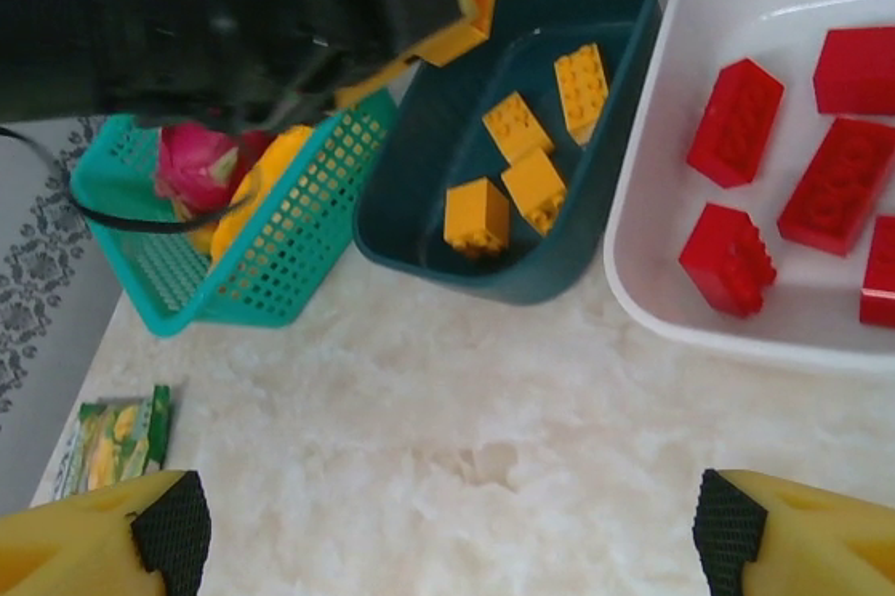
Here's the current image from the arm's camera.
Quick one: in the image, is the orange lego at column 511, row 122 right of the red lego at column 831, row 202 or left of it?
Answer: left
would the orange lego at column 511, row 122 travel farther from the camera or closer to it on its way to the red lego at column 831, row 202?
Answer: closer
